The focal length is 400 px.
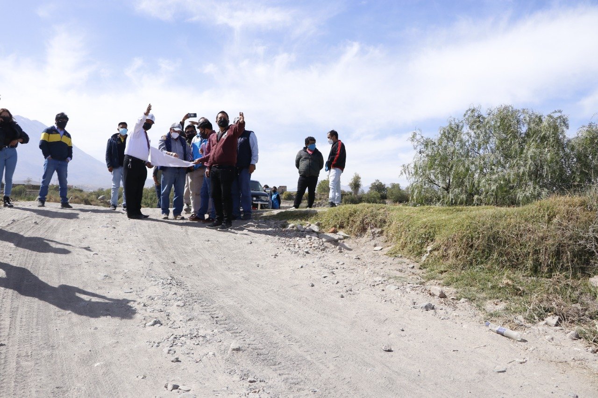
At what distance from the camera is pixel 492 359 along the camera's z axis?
140 inches

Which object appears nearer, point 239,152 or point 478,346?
point 478,346

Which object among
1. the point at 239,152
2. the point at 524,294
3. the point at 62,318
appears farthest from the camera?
the point at 239,152

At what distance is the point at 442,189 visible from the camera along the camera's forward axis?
12.7 metres

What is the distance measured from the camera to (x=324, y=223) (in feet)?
27.1

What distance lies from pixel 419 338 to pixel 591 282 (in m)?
2.50

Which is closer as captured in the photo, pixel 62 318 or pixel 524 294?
pixel 62 318

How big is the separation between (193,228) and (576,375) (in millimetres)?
6790

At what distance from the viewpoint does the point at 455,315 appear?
4488mm

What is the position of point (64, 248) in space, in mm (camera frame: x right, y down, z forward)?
(-3544, 749, 6020)

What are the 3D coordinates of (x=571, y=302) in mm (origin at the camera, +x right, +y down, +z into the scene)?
(3058, 1164, 4465)

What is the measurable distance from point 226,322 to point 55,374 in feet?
4.92

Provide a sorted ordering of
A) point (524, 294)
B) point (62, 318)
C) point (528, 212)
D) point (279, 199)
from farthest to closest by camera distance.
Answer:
point (279, 199), point (528, 212), point (524, 294), point (62, 318)

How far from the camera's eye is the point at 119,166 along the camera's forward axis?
10.9m

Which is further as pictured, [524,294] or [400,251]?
[400,251]

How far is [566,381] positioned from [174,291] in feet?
12.9

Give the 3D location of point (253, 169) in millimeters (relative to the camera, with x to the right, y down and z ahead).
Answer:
(-1072, -693, 9367)

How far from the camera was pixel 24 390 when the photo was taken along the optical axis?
107 inches

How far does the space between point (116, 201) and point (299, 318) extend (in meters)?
8.88

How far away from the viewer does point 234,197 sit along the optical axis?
9562 millimetres

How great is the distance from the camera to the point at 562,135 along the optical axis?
1138 cm

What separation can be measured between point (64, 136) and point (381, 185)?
2605 cm

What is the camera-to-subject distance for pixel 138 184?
362 inches
